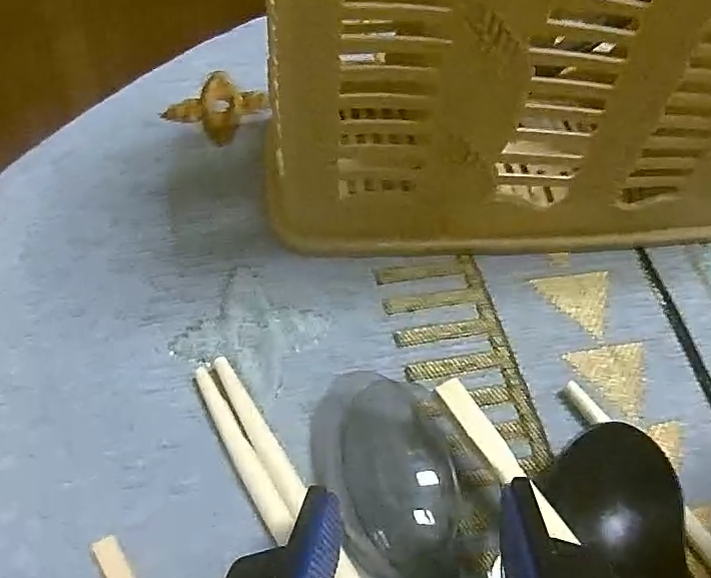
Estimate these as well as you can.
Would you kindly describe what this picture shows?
A tan slatted basket stands on a blue patterned cloth, with pale wooden sticks, a clear grey rounded item and a black rounded item near the gripper's jaws.
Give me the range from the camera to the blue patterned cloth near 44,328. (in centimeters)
16.5
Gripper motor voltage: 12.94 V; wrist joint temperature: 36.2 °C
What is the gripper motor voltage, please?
12.94 V
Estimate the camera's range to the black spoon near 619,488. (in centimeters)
12.8
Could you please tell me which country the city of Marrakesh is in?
Marrakesh is in Morocco.
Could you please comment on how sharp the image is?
Somewhat soft and grainy
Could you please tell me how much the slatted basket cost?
I can't tell from the photo what the basket cost.
